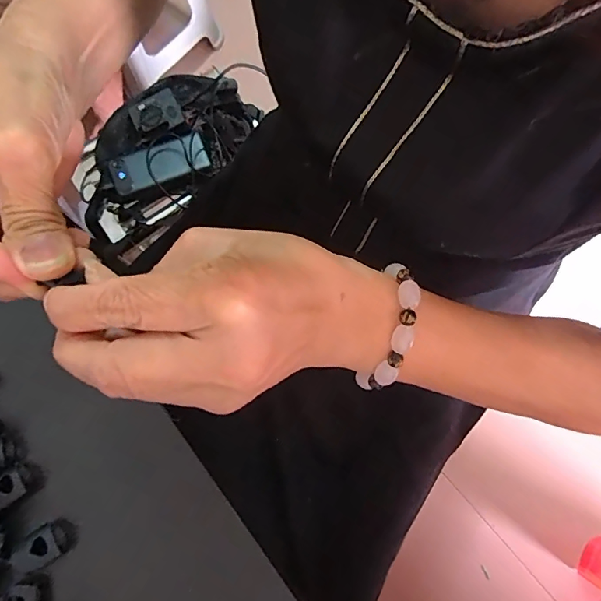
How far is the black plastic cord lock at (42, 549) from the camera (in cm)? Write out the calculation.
Edges: (13, 568), (73, 524)
Real size ~ 3.3 cm
Apparent size = sqrt((73 - 13)**2 + (568 - 524)**2) = 74 px
Focal length ~ 450 px
Distance from the camera = focal length * real size / apparent size = 450 * 3.3 / 74 = 20.1 cm
